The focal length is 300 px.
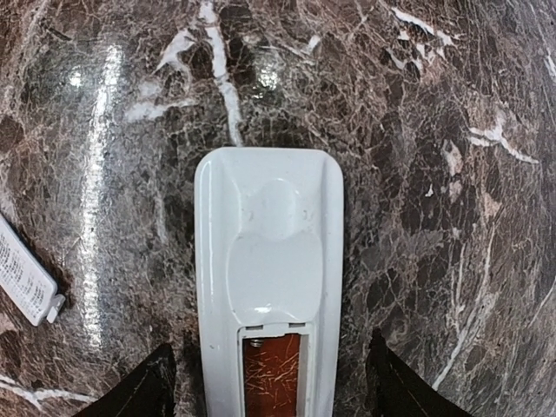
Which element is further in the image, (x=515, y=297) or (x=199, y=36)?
(x=515, y=297)

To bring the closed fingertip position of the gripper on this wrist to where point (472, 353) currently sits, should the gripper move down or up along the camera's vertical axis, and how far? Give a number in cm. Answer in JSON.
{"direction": "down", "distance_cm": 2.8}

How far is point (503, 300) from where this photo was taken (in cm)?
12.8

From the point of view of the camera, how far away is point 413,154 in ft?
0.383

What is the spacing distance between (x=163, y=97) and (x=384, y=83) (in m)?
0.091

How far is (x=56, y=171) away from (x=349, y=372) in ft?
0.485

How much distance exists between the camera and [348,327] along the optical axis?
0.371ft

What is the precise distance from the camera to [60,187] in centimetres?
9.6

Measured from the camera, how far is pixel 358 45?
113 mm

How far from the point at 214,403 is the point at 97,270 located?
0.065 m

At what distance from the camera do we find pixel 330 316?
9.5 cm

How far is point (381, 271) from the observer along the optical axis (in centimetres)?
11.5

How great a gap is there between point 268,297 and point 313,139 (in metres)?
0.060

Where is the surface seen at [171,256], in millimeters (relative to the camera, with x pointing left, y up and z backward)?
(35, -17, -103)

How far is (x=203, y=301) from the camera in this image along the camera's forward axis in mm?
87

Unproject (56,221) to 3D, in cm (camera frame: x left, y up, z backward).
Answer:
(8.3, -0.5, -9.6)

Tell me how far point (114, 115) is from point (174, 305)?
7.5 centimetres

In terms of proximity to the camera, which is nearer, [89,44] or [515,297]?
[89,44]

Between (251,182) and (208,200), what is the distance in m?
0.014

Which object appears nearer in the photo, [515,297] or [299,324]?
[299,324]

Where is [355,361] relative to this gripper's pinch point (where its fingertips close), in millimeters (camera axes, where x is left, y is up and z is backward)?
(-37, -14, -20)

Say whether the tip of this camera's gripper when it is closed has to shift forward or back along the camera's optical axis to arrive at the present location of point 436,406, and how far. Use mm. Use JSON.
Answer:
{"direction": "back", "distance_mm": 41}

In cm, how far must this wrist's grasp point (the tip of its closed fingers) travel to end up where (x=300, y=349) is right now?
1.1

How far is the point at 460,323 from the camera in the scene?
0.123 meters

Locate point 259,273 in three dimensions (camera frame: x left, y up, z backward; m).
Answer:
(0.003, -0.019, -0.086)
